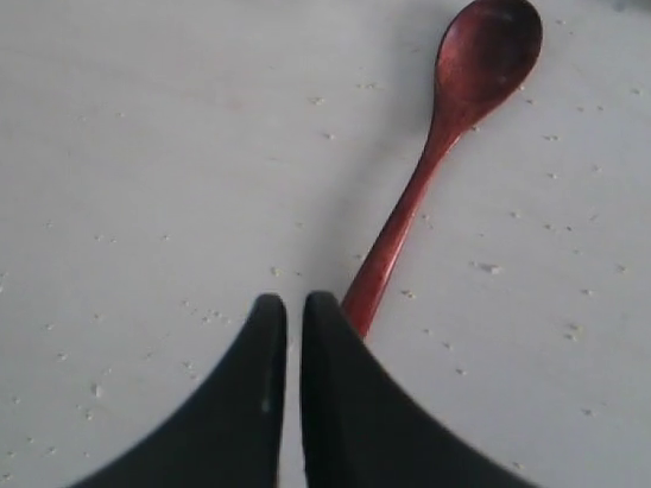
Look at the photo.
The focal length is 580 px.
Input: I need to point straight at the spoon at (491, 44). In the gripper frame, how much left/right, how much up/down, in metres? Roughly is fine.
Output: right by 0.09 m, then up by 0.04 m
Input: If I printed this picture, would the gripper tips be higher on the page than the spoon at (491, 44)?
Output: no
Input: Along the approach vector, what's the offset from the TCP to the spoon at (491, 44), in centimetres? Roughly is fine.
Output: 17 cm
